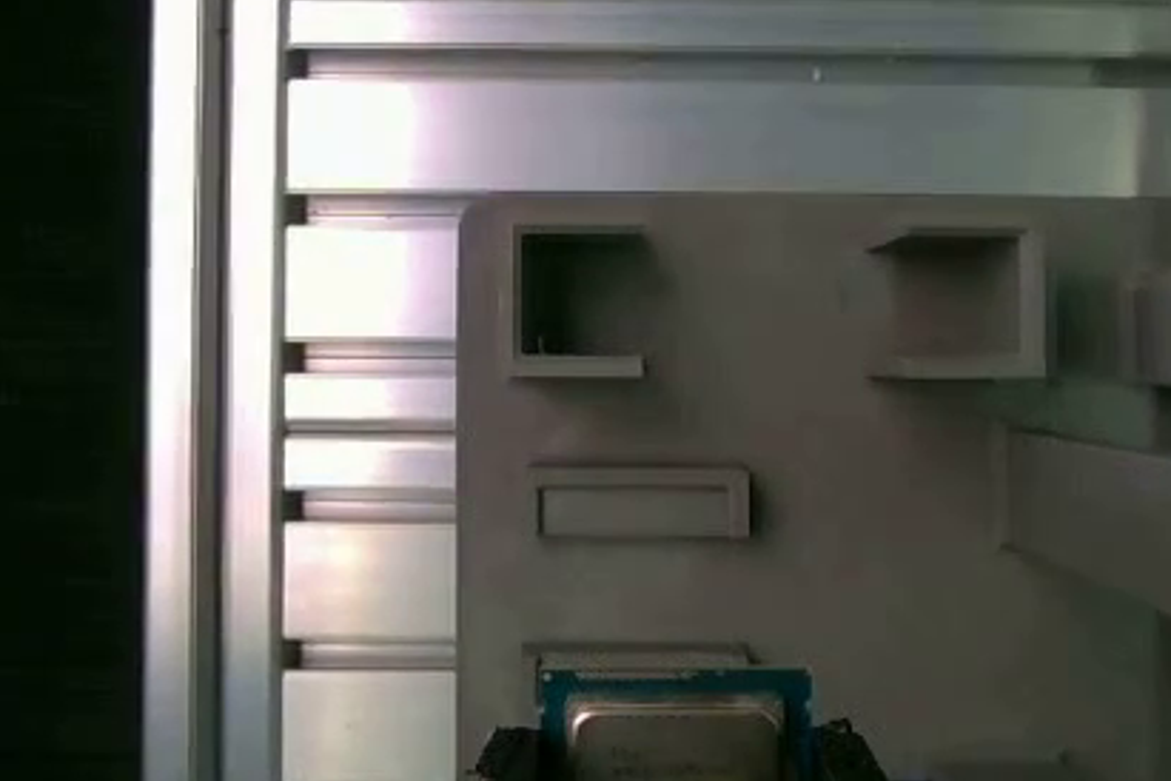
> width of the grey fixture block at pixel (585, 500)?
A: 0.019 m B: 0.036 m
A
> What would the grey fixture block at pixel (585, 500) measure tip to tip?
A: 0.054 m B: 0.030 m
A
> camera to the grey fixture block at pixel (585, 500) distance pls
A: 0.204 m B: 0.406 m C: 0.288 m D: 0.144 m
C
